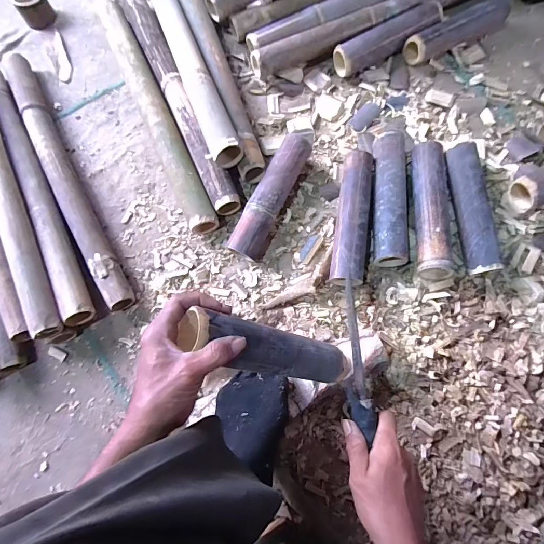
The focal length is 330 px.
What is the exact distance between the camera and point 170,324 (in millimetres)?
364

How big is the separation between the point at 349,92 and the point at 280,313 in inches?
20.75

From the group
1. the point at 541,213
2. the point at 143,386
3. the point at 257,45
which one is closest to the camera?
the point at 143,386

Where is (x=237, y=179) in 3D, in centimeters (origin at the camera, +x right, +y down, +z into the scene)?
(-6.9, -18.9, 68.9)

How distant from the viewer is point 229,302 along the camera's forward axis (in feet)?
2.032

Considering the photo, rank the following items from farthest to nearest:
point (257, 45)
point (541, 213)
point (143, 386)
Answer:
point (257, 45) > point (541, 213) > point (143, 386)

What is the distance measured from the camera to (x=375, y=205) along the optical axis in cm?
62.3

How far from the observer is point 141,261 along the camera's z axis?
0.661 metres

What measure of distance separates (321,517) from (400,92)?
0.844 m

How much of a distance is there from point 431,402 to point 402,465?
240mm

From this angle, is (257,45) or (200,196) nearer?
(200,196)

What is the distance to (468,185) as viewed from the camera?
0.596 m

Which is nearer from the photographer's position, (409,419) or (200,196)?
(409,419)

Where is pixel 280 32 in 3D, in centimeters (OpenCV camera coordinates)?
(1.9, -52.4, 74.5)

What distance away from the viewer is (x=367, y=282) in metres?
0.614

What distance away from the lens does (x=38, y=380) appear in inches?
24.02

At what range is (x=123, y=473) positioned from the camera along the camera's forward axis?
21.0 cm

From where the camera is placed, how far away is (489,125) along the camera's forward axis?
0.711 m

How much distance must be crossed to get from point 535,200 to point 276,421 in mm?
552

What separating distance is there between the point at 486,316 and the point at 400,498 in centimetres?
38.6

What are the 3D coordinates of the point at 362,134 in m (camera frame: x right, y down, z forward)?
(0.195, -0.293, 0.713)

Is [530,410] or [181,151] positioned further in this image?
[181,151]

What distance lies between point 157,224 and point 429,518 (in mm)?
702
